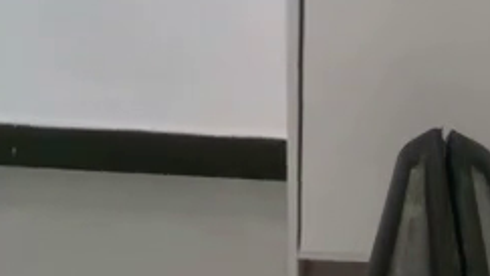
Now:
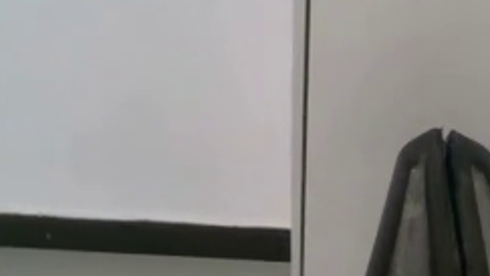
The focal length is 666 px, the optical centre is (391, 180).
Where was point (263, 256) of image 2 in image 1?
[258, 175]
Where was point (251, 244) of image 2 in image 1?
[245, 159]
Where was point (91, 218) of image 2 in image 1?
[61, 127]
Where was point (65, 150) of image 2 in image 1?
[28, 40]
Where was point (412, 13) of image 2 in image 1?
out of view
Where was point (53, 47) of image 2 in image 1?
out of view
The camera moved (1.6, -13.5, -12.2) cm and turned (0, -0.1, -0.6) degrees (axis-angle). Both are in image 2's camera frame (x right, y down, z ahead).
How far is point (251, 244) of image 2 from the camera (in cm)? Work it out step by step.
In image 1: (245, 159)
Lens distortion: small
Without the rotation = (245, 159) rotated by (0, 0.1, 0.6) degrees = (246, 157)
Disparity in y = 157 - 244 = -87 px
Pixels from centre = 157 - 180 = -23 px
Depth = (focal length * move down - pixels from centre * move ahead) / disparity = (666 * (-13.5) - (-23) * (-12.2)) / (-87) = (-8991 - 280.6) / (-87) = -9271.6 / (-87) = 106.6 cm
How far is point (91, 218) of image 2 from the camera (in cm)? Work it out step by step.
In image 1: (61, 127)
Lens distortion: small
Without the rotation = (61, 127) rotated by (0, 0.1, 0.6) degrees = (63, 124)
Disparity in y = 124 - 218 = -94 px
Pixels from centre = 124 - 180 = -56 px
Depth = (focal length * move down - pixels from centre * move ahead) / disparity = (666 * (-13.5) - (-56) * (-12.2)) / (-94) = (-8991 - 683.2) / (-94) = -9674.2 / (-94) = 102.9 cm
